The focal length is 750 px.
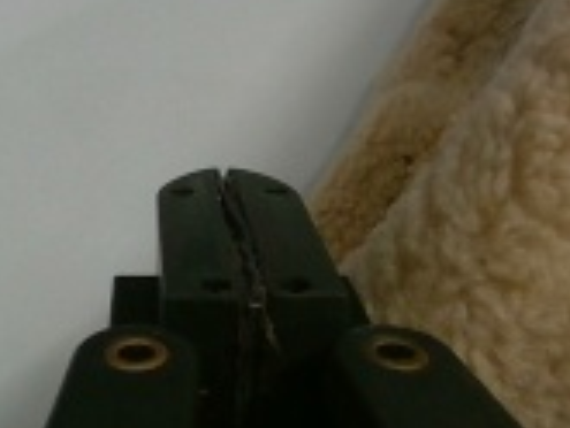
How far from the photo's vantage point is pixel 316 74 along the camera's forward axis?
25.5cm

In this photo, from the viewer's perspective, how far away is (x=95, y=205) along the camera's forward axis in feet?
0.666

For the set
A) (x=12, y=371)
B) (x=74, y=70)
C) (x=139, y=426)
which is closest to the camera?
(x=139, y=426)

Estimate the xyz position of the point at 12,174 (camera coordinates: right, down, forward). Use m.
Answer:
(-0.078, -0.011, 0.205)

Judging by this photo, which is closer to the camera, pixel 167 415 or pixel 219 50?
pixel 167 415

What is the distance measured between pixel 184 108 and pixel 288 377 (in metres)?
0.163

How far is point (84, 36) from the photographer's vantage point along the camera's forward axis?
0.816 feet

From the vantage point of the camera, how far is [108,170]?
0.212 m

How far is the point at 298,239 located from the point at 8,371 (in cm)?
10.2

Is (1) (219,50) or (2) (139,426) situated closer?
(2) (139,426)

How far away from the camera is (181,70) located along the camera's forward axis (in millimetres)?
245

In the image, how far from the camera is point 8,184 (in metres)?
0.202

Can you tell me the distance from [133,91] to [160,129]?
0.019 meters

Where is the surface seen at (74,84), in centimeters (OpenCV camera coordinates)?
(-6.7, -4.2, 23.3)

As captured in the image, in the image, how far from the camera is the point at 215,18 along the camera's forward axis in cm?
26.7

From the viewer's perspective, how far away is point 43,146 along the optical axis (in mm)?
213

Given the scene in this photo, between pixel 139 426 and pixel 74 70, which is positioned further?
pixel 74 70

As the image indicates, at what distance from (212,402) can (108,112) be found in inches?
6.29

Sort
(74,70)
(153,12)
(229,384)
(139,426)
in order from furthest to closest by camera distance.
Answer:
(153,12) > (74,70) > (229,384) > (139,426)

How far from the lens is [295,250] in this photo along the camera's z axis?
9.3 cm

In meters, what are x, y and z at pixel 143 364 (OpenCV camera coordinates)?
(-0.014, 0.015, 0.072)
